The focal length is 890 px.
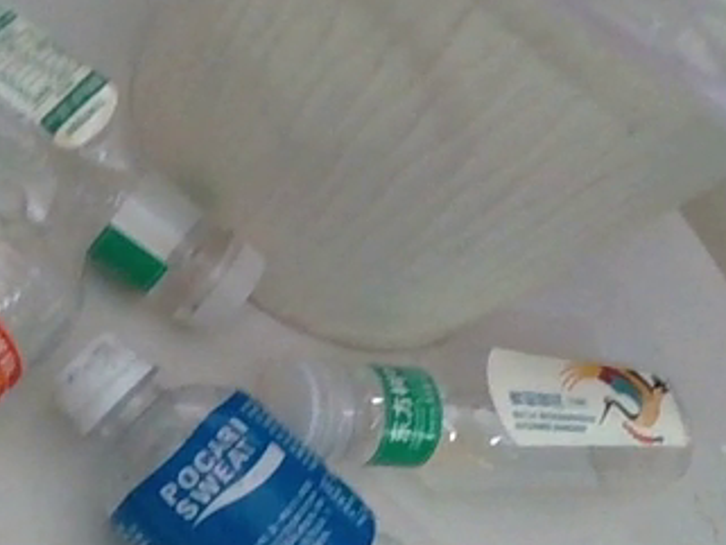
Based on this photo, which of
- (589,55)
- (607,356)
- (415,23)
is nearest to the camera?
(589,55)

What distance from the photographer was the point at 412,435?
345 mm

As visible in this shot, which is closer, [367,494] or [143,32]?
[367,494]

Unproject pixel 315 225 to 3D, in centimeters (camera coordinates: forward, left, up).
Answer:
(34.8, 1.8, 1.9)

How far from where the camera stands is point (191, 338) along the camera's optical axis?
0.362m

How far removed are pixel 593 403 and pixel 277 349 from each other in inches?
5.47

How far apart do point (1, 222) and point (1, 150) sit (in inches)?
1.47

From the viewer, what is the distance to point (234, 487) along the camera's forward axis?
27.4 cm

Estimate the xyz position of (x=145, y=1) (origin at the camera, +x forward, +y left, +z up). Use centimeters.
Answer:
(44.3, 10.8, 13.6)

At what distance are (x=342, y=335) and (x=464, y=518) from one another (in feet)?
0.323

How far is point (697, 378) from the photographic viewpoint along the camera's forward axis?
1.848ft

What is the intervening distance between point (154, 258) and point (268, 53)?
0.086m

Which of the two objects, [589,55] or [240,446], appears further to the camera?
[240,446]

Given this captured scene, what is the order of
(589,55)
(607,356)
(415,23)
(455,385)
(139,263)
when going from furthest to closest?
(607,356) > (455,385) > (139,263) > (415,23) > (589,55)

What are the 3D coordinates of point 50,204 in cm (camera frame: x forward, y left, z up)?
(30.0, 10.5, 2.3)

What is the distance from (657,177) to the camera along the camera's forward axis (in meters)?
0.294

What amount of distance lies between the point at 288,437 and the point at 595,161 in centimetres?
13.5

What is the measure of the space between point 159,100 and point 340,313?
11.7cm

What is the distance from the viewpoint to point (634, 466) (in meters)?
0.397

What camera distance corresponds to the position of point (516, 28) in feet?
0.844

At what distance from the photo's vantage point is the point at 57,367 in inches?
12.67

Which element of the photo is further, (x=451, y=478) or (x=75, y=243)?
(x=451, y=478)

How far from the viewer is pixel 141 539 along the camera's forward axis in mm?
278
